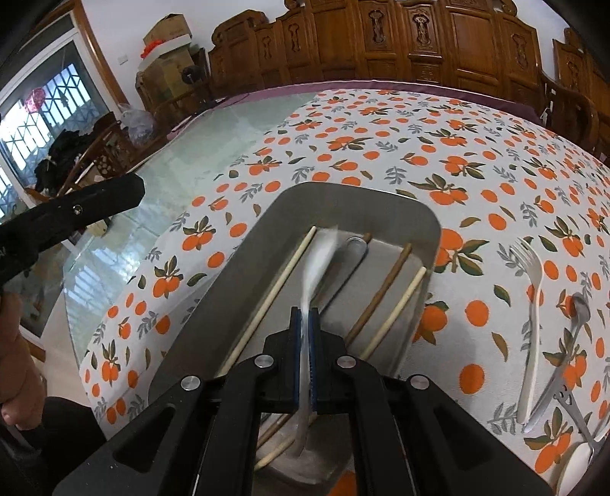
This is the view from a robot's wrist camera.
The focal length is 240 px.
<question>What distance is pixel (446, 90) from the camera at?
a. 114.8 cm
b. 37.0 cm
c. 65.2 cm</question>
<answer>c</answer>
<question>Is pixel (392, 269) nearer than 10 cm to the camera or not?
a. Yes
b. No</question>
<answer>b</answer>
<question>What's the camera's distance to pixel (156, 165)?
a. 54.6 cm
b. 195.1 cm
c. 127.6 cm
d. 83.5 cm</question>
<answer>a</answer>
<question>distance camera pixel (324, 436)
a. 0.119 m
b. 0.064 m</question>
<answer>a</answer>
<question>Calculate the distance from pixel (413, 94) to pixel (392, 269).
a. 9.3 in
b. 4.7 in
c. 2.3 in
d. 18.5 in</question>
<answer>d</answer>
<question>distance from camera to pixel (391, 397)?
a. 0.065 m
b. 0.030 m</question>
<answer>a</answer>
